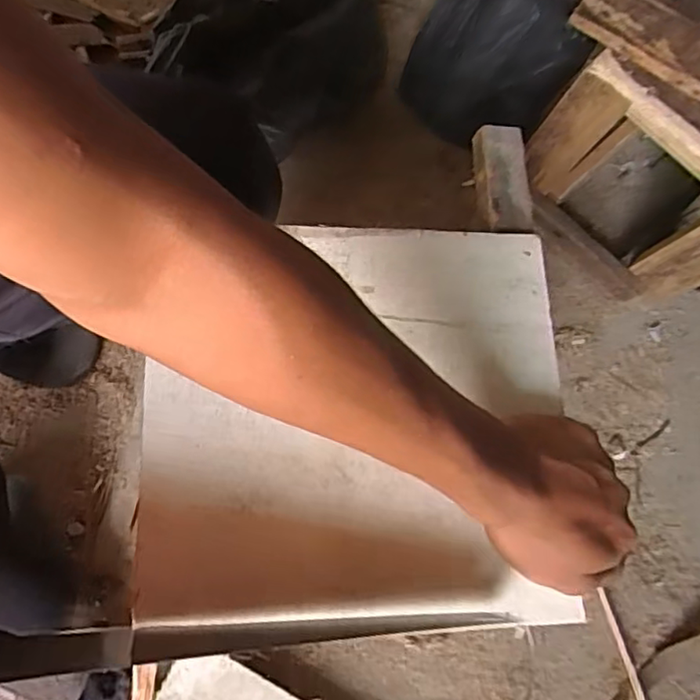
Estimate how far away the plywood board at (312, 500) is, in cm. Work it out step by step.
Endpoints: (143, 408), (561, 408)
Real size: about 26.8 cm
Size in the image = 561 - 143 = 418 px
Focal length: about 610 px
Depth = focal length * real size / size in the image = 610 * 26.8 / 418 = 39.1 cm
